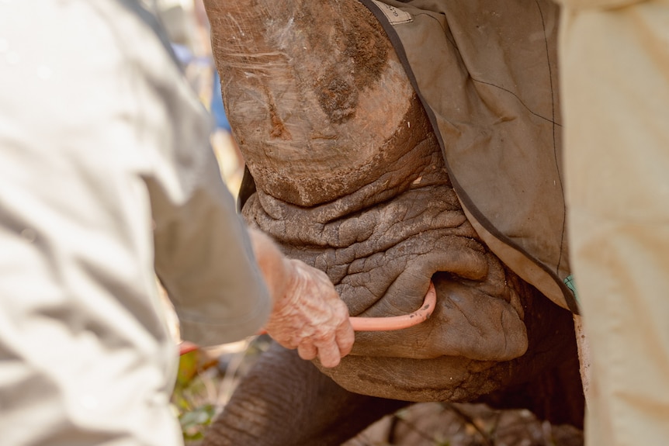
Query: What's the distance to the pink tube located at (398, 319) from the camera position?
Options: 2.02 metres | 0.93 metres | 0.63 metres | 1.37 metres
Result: 1.37 metres
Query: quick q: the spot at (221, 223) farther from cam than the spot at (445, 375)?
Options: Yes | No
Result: No
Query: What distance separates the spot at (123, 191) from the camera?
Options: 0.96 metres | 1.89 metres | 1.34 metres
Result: 0.96 metres
